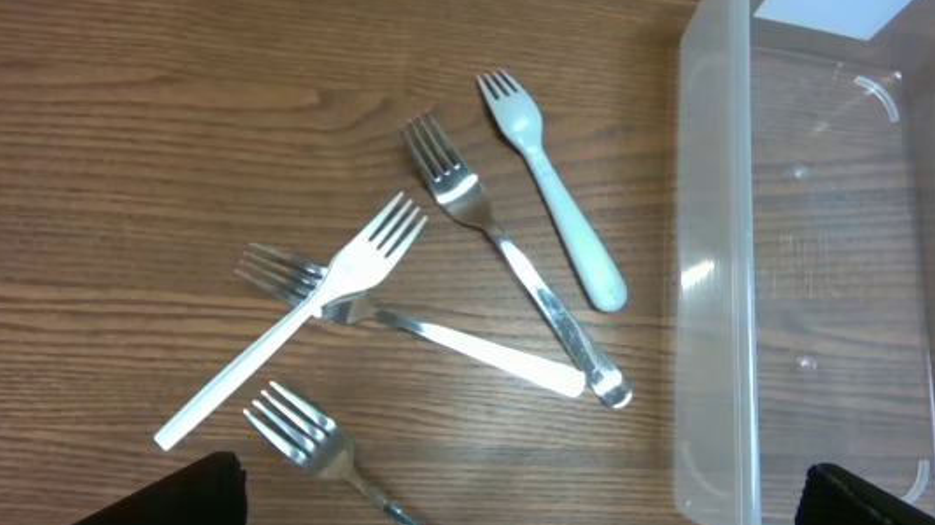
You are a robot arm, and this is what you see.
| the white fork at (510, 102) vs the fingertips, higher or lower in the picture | Higher. |
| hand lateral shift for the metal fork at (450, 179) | Left 4cm. |
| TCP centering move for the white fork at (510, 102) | Left 1cm, up 2cm. |
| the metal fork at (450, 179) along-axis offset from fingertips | 24cm. |
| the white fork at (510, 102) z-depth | 33cm. |
